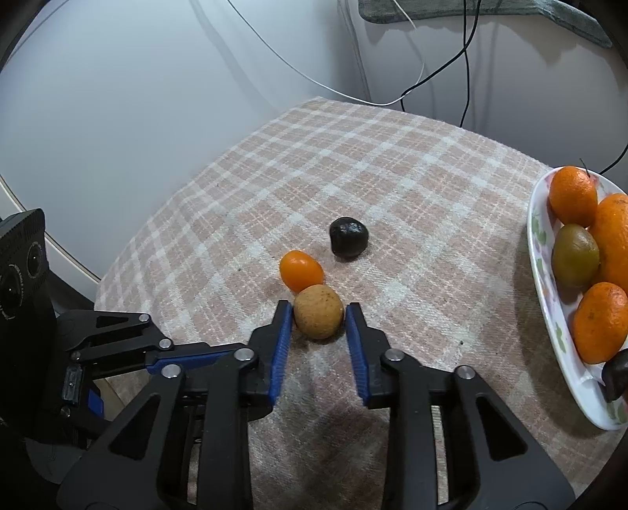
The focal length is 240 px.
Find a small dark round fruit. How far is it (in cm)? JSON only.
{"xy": [347, 234], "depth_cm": 14.0}
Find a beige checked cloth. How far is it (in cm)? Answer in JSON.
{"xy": [441, 277], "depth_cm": 12.5}
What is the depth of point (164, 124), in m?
0.244
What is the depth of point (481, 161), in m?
0.166
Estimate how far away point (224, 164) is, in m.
0.292
